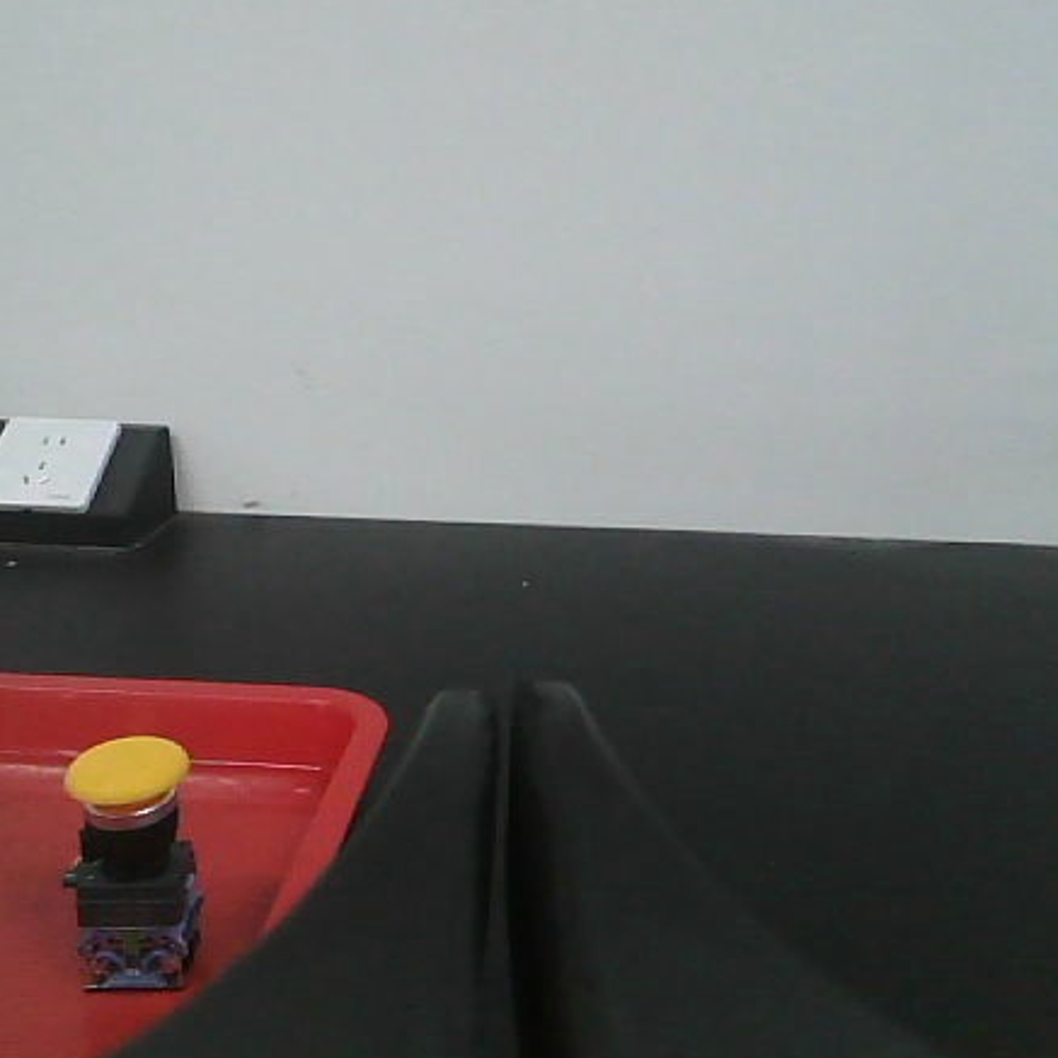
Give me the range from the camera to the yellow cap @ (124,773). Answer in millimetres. Around 389 mm
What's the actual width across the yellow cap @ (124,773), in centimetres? Around 3.8 cm
